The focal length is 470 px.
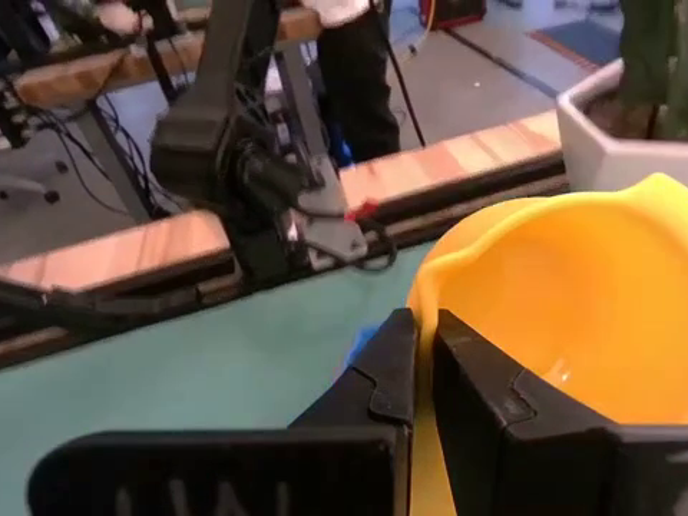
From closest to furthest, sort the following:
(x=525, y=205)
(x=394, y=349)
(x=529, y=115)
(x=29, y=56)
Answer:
(x=394, y=349) → (x=525, y=205) → (x=29, y=56) → (x=529, y=115)

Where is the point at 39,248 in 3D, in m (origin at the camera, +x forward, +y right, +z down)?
(2.397, -1.463, -0.045)

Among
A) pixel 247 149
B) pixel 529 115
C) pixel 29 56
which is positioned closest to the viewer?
pixel 247 149

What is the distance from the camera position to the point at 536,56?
104.54 inches

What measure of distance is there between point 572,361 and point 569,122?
0.662 ft

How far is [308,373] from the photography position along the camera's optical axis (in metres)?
0.335

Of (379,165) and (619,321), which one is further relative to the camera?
(379,165)

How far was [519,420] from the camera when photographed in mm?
58

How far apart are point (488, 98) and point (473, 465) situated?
259.4cm

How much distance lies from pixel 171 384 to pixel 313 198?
217 mm

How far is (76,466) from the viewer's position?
3.6cm

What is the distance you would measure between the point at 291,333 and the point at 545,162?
289 millimetres

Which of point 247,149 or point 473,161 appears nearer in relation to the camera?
point 247,149

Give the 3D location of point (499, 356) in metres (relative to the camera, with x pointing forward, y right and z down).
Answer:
(0.078, 0.027, 0.017)

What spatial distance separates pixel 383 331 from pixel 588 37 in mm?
3308

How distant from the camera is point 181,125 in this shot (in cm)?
31.9

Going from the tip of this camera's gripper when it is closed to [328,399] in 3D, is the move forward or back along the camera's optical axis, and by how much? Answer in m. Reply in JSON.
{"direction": "back", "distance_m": 0.041}

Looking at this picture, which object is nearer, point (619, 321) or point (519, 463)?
point (519, 463)

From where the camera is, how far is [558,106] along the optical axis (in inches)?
11.57

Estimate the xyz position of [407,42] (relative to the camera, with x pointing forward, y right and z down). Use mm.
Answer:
(3222, 447, -1497)

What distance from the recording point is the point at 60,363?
1.288 feet

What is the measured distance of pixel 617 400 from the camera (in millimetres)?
123

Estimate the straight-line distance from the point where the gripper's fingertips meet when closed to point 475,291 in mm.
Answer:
28

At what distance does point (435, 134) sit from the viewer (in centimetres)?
223.6

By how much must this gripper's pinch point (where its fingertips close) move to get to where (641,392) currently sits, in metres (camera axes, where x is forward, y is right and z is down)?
(0.012, 0.060, 0.018)

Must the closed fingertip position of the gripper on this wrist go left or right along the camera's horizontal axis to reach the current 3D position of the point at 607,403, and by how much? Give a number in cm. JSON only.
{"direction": "right", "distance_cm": 5.2}

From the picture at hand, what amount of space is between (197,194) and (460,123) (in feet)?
6.984
